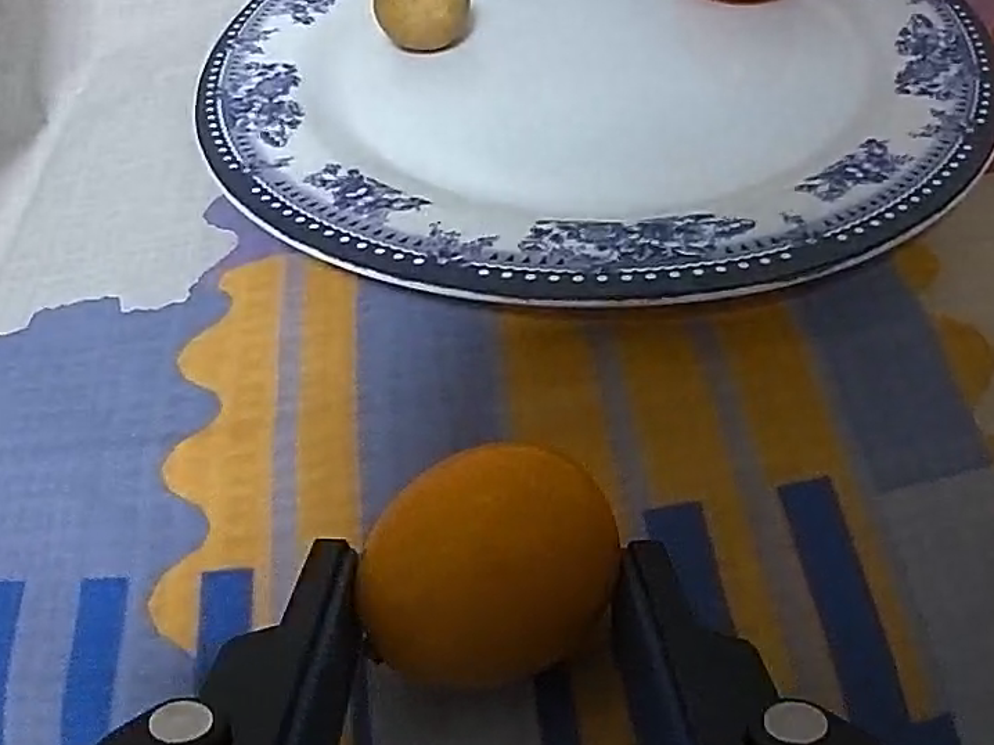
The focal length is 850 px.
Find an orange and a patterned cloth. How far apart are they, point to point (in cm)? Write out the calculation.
Orange: pixel (488, 564), depth: about 10.5 cm
Patterned cloth: pixel (773, 406), depth: about 14.6 cm
Gap in the image plane: about 5.4 cm
Depth gap = 14.6 - 10.5 = 4.1 cm
Straight-line distance = sqrt(gap in the image plane^2 + depth gap^2) = sqrt(5.4^2 + 4.1^2) = 6.8 cm
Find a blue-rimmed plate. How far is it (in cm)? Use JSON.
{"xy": [577, 245], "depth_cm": 16.2}
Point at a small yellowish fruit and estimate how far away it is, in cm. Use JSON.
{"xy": [420, 2], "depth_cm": 21.8}
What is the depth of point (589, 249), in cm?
16.0
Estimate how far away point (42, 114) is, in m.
0.257
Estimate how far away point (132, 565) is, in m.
0.141
